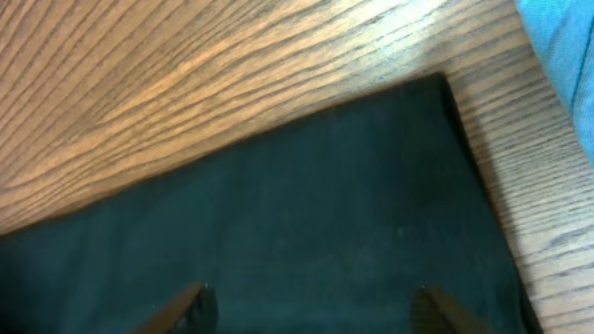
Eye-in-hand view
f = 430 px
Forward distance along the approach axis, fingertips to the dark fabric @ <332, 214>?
13.5 centimetres

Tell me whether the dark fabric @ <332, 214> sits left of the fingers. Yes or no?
no

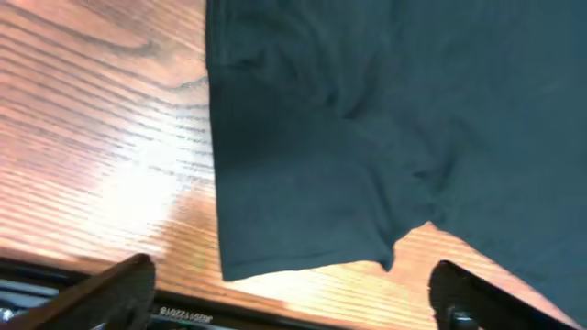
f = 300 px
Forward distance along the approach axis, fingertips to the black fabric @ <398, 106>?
13.4 centimetres

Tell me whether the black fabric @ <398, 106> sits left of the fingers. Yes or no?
no

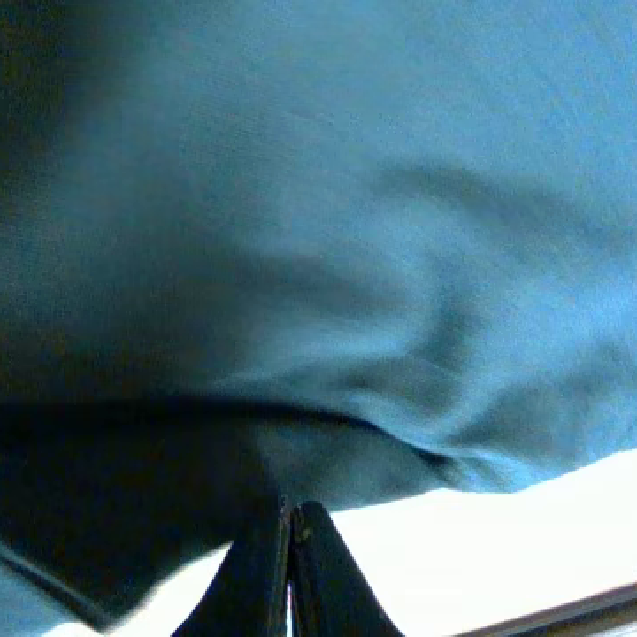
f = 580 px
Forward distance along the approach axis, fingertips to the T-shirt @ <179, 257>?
2.6 centimetres

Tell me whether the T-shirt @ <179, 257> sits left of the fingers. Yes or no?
yes

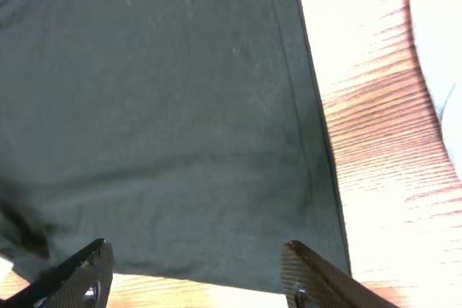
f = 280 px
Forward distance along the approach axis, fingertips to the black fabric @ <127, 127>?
21.4 centimetres

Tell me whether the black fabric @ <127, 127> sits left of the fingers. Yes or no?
yes

